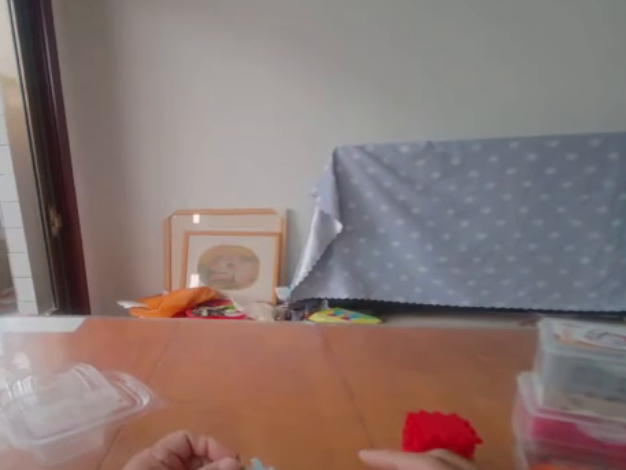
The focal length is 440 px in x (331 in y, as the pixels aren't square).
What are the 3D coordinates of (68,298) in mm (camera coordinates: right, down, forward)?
(-951, 333, 1529)

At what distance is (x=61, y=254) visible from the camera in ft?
4.760

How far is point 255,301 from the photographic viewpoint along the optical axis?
1627 mm

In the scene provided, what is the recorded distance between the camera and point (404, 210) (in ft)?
5.229

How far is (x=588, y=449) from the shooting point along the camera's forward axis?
1.676ft

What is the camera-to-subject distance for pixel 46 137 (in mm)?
1358

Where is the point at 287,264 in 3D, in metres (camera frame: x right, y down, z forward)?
(-0.108, 0.154, 1.780)

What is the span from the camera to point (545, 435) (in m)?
0.520

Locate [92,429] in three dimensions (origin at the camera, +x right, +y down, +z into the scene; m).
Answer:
(-0.253, 0.308, 0.447)

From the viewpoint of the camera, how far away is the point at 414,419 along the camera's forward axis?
481 mm

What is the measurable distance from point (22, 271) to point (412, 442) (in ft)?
5.642

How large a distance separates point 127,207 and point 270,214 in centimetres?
59.7

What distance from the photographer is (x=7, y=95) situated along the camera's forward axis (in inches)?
51.58

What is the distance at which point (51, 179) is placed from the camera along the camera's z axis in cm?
140.3
